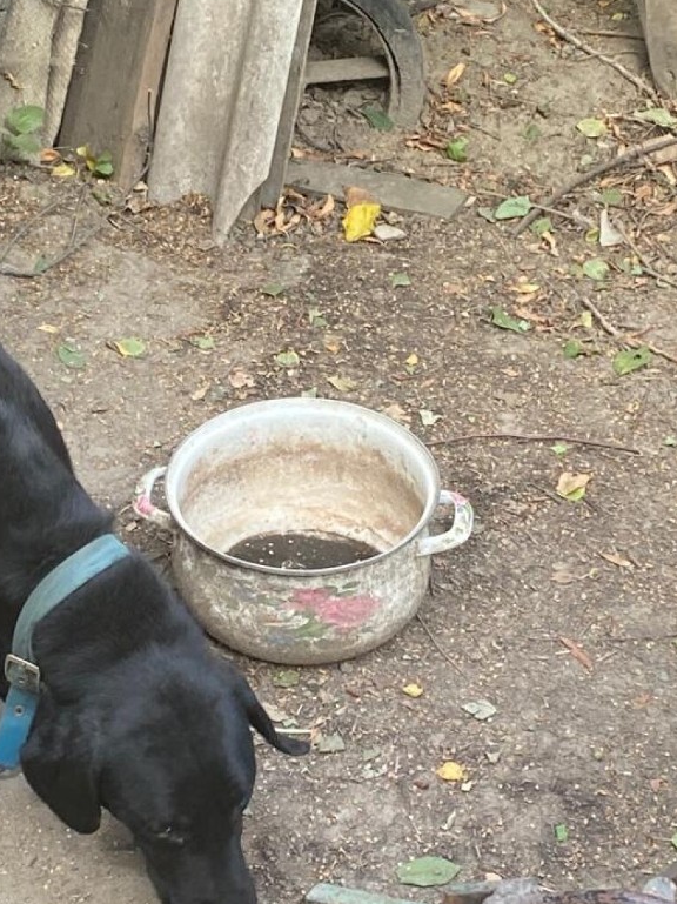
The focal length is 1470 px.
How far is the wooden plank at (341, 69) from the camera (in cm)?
545.7
